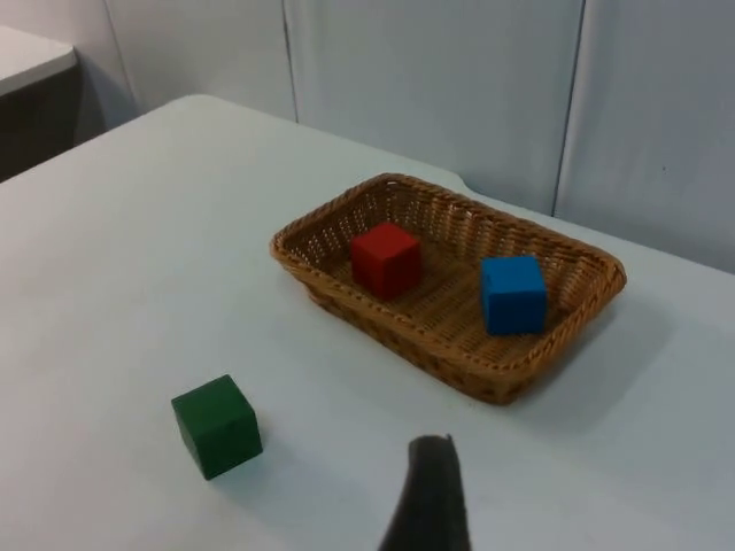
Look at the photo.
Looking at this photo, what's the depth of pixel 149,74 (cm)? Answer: Pixel 149,74 sits about 115.7 centimeters away.
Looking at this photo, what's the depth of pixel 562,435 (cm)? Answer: Pixel 562,435 sits about 55.9 centimeters away.
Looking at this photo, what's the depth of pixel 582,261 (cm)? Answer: Pixel 582,261 sits about 64.1 centimeters away.
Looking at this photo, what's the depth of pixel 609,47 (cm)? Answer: Pixel 609,47 sits about 69.1 centimeters away.
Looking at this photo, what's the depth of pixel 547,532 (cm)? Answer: Pixel 547,532 sits about 49.4 centimeters away.
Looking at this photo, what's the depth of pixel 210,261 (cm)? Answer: Pixel 210,261 sits about 76.0 centimeters away.
